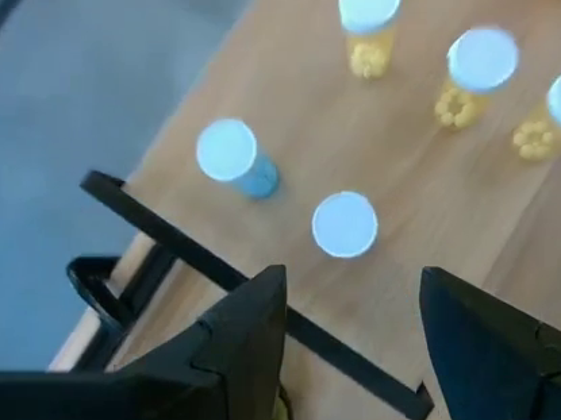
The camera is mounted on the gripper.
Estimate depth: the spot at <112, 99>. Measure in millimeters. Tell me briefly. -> The spot at <112, 99> is at a depth of 1369 mm.
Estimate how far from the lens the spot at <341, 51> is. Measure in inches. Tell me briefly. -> Measured from the camera, the spot at <341, 51> is 9.6 in away.
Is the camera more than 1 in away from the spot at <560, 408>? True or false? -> true
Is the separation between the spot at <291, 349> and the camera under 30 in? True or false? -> true
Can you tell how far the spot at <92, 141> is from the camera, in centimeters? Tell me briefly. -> In this image, the depth of the spot at <92, 141> is roughly 136.3 cm.
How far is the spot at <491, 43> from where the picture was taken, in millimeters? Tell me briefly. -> The range from the camera to the spot at <491, 43> is 171 mm.
